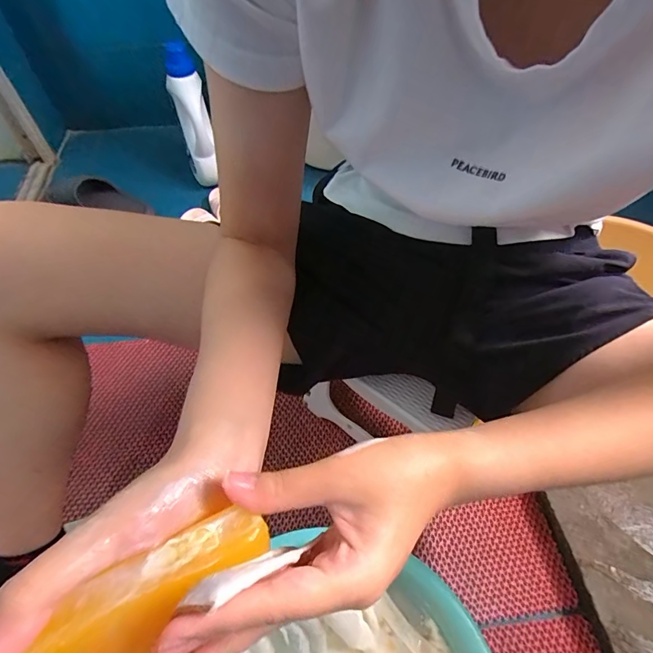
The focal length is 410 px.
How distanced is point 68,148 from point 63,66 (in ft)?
0.68

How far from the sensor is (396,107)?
0.23 metres

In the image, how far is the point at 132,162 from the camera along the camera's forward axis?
4.394 feet

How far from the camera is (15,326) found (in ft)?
1.15

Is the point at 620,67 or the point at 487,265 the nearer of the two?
the point at 620,67

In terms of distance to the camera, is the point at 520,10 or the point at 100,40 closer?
the point at 520,10

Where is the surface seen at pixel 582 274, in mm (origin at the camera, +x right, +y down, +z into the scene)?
(229, -46, 372)

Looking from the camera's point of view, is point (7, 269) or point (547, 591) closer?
point (7, 269)

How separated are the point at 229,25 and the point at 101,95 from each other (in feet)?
4.24

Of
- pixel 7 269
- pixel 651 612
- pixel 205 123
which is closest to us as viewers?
pixel 7 269

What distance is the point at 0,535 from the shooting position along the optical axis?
44.1 cm

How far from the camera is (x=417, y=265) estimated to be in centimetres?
38.7

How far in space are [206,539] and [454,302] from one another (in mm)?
286

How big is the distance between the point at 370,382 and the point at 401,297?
0.15 meters

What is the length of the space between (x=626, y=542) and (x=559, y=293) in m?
0.39

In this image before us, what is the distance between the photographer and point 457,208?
25.1 cm

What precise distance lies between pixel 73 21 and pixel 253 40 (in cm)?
128.5

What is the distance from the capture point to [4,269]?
13.42 inches

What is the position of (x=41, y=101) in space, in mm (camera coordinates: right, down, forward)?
(-722, -572, 1052)

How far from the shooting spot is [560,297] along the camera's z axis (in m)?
0.37

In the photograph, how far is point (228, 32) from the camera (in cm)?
22.7

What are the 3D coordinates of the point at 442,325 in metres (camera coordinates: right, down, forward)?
(0.108, -0.001, 0.387)

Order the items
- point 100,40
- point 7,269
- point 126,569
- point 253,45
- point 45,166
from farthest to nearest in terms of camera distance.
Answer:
point 100,40, point 45,166, point 7,269, point 253,45, point 126,569
